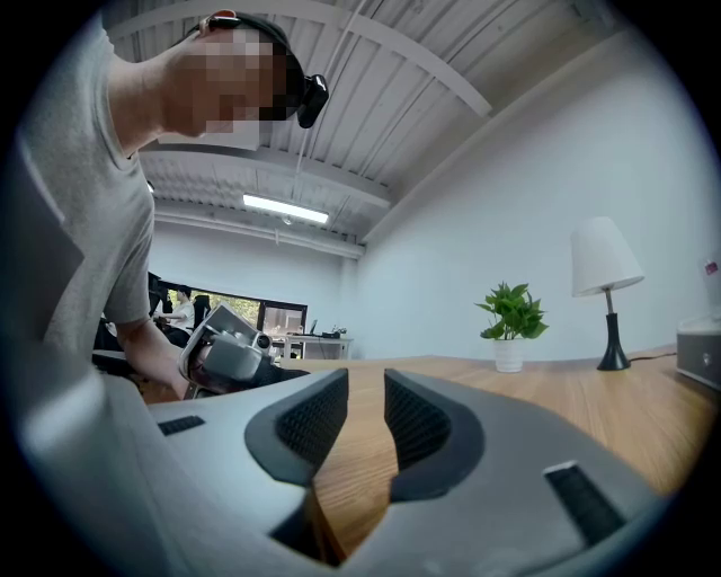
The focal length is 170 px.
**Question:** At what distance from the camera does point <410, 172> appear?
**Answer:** I'd say 202.5 cm.

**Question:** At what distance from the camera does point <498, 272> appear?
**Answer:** I'd say 102.4 cm.

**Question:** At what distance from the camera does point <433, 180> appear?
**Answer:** I'd say 174.9 cm.

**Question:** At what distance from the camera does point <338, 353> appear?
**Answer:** I'd say 301.4 cm.

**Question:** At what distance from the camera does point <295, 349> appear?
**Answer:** I'd say 311.9 cm.

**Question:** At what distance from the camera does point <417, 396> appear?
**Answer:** I'd say 7.2 cm.

